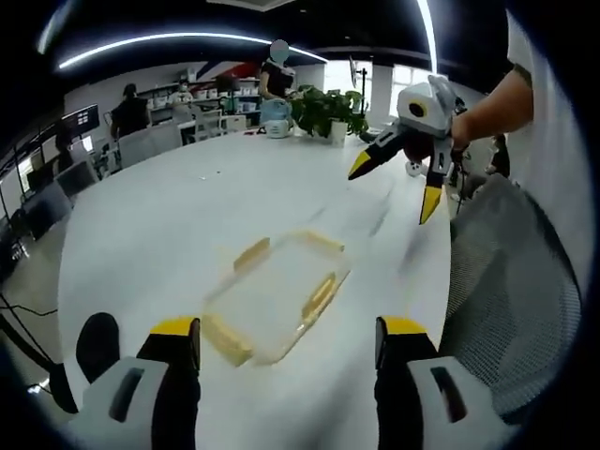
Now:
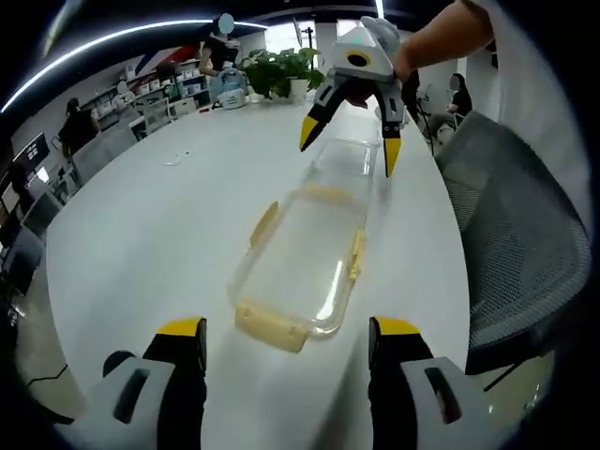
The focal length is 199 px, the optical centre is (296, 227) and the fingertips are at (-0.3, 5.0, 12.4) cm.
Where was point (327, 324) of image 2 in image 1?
[272, 354]
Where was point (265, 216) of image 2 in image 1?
[255, 246]
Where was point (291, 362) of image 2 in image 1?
[233, 374]
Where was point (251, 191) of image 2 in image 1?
[257, 223]
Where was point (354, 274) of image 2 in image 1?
[311, 318]
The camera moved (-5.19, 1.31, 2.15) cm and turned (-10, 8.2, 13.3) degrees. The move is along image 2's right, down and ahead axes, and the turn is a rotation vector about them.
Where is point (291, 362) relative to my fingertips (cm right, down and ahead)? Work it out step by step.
Match in image 1: (233, 374)
Lens distortion: too large to triangulate
Depth by eye ≈ 13.3 cm
Right of the camera ≈ -0.4 cm
Down from the camera ≈ 10.8 cm
From the fingertips = (right, down, depth) − fingertips = (-0.4, 10.8, 13.3) − (-0.3, 5.0, 12.4) = (-0.1, 5.8, 0.9) cm
If I closed now, would that point be between the fingertips? no
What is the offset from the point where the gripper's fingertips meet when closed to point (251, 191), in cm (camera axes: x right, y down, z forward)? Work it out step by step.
Match in image 1: (257, 223)
Lens distortion: small
Corrected for the turn = (257, 223) rotated by (10, -8.2, -13.3) degrees = (222, 200)
Disparity in x = 222 − 251 = -29 px
Pixels from centre = 222 − 296 = -74 px
Depth = (focal length × move right − pixels from centre × move ahead) ÷ disparity = (199 × (-5.19) − (-74) × 2.15) ÷ (-29) = (-1032.81 − (-159.1)) ÷ (-29) = -873.71 ÷ (-29) = 30.1 cm
Right of the camera = (x − centre x) × depth ÷ focal length = (251 − 296) × 30.1 ÷ 199 = -6.8 cm
Down from the camera = (y − centre y) × depth ÷ focal length = (191 − 227) × 30.1 ÷ 199 = -5.4 cm
From the fingertips = (right, down, depth) − fingertips = (-6.8, -5.4, 30.1) − (-0.3, 5.0, 12.4) = (-6.5, -10.4, 17.7) cm
If I closed now, would that point be between the fingertips? no
